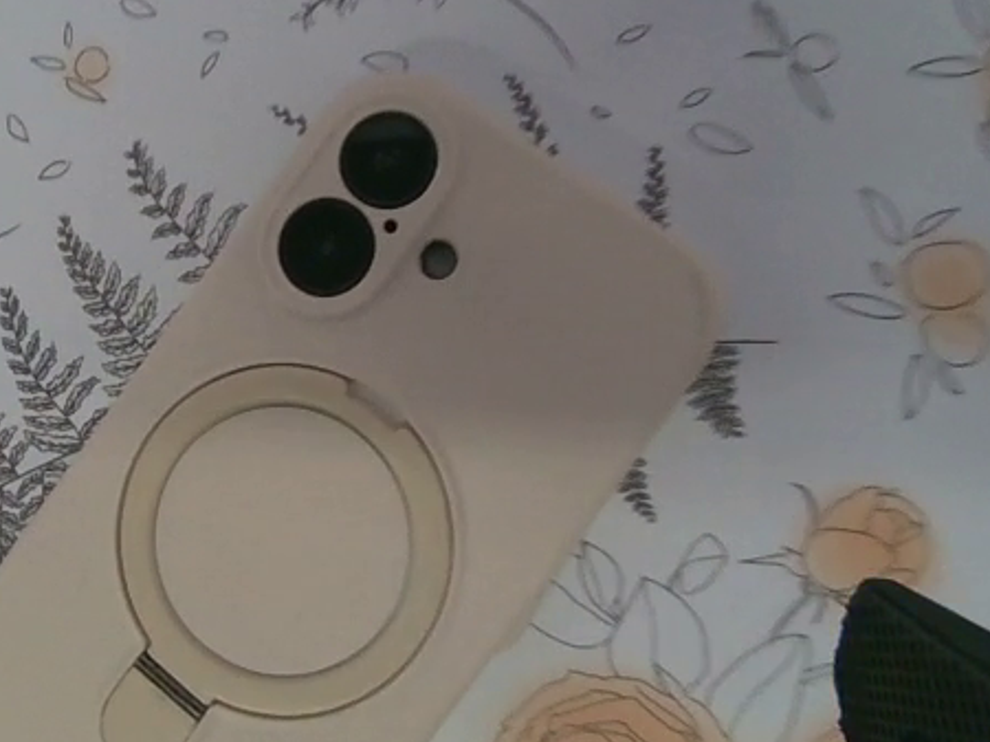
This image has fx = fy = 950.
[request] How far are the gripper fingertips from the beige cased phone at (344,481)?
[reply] roughly 5.9 cm
